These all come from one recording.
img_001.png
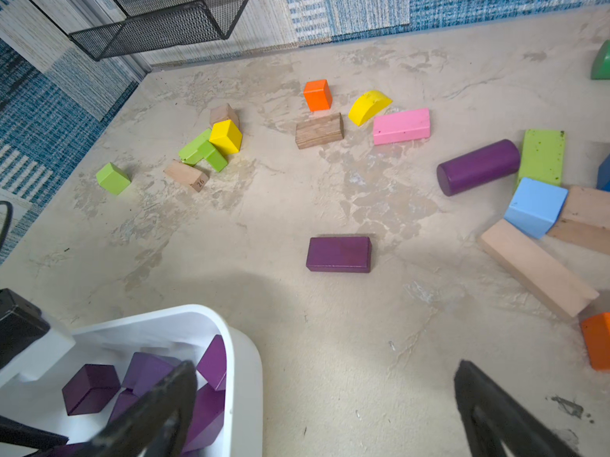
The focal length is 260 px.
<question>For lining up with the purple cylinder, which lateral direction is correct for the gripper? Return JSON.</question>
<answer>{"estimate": "right"}</answer>
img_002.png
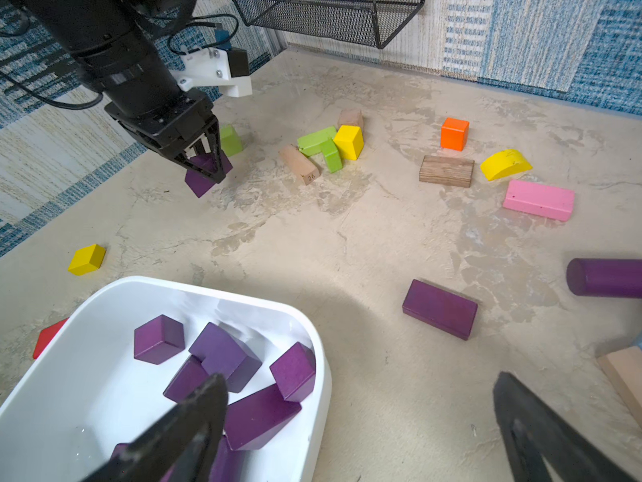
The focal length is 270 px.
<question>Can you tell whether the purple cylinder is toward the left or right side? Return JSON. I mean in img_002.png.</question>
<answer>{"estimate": "right"}</answer>
